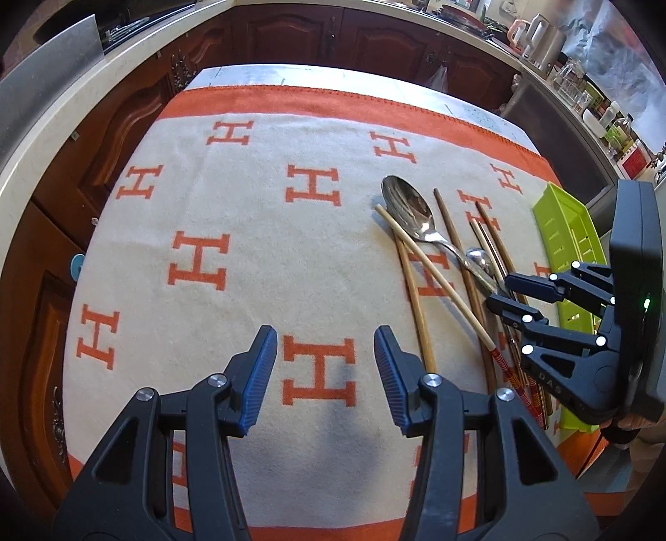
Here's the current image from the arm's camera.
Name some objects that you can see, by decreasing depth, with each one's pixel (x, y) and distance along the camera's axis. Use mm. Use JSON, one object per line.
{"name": "clear plastic bag", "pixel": [438, 82], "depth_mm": 709}
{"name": "wooden chopstick", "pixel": [504, 255], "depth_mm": 208}
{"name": "small metal spoon", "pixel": [478, 256], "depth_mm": 203}
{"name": "large metal spoon", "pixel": [405, 204], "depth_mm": 197}
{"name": "white orange tablecloth", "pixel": [241, 209], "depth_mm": 193}
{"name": "wooden chopstick", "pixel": [473, 294], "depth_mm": 185}
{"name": "wooden chopstick", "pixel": [423, 334], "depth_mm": 166}

